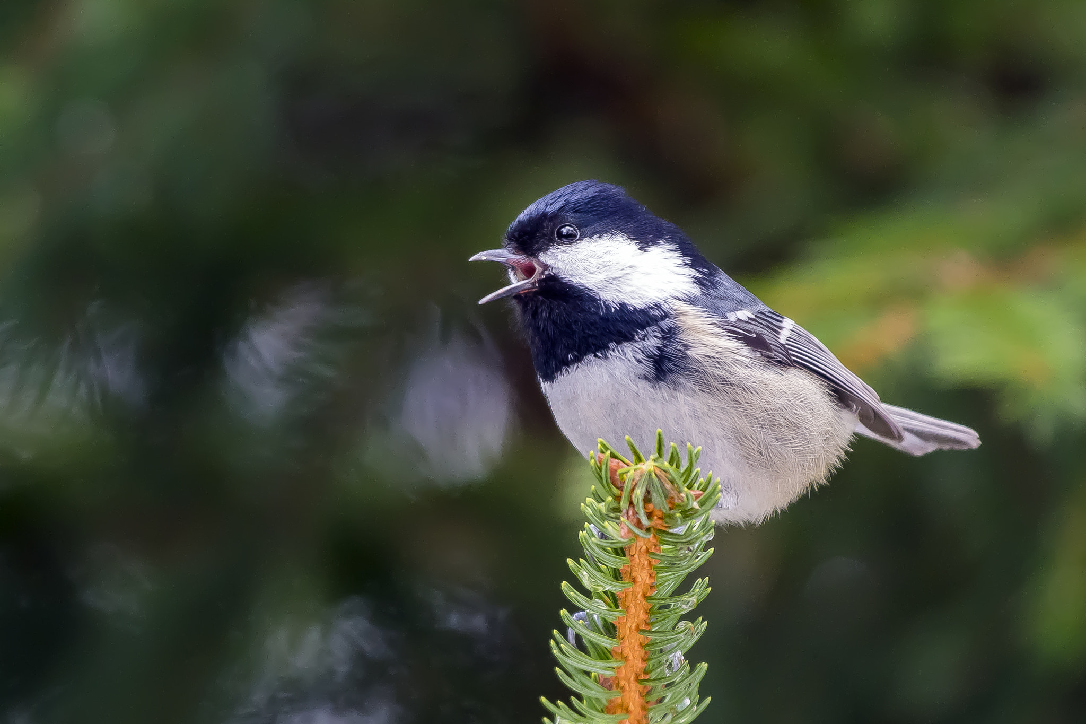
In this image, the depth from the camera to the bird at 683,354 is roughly 0.214 meters.
